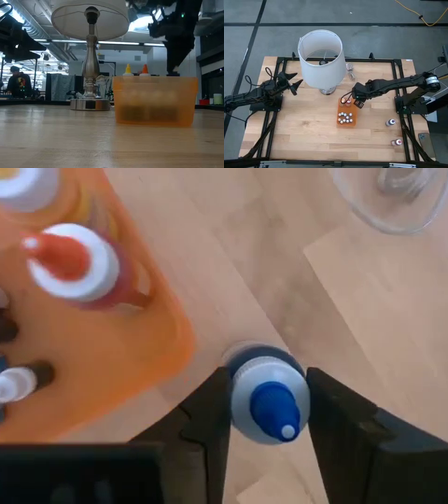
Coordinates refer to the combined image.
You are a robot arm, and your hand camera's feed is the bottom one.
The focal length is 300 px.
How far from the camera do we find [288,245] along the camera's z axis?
0.215m

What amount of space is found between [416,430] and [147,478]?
5.6 centimetres

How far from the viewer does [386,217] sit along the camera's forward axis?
220 millimetres

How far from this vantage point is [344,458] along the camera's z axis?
70 millimetres

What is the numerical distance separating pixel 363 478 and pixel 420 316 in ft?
0.692

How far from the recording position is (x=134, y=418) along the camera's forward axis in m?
0.214

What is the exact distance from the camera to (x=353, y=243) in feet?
0.719

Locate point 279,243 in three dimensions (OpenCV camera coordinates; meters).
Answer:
(0.040, -0.066, 0.215)

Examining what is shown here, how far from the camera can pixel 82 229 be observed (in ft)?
0.365

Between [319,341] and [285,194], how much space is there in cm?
10.9

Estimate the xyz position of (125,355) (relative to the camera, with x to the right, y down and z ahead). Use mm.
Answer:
(-67, 14, 211)

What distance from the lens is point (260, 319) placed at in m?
0.217

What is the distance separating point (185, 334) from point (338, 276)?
0.119 m

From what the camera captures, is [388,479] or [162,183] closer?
[388,479]

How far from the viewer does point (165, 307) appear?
0.211 metres

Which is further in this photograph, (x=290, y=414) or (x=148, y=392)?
(x=148, y=392)

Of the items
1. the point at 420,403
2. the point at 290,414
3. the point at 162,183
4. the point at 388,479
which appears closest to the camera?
the point at 388,479
